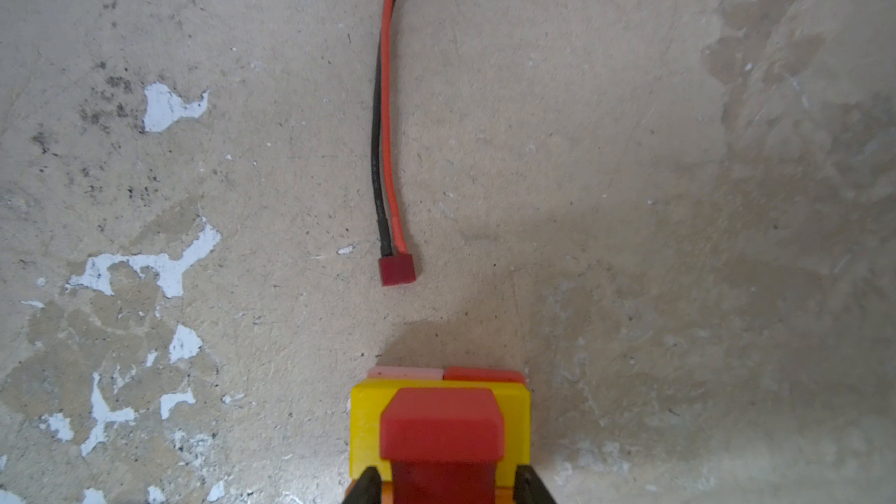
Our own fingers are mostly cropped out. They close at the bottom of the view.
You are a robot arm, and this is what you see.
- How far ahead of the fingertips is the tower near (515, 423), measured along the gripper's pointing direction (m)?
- 0.019 metres
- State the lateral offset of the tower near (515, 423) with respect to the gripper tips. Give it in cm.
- Right 2.4 centimetres
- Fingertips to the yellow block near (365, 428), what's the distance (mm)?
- 31 millimetres
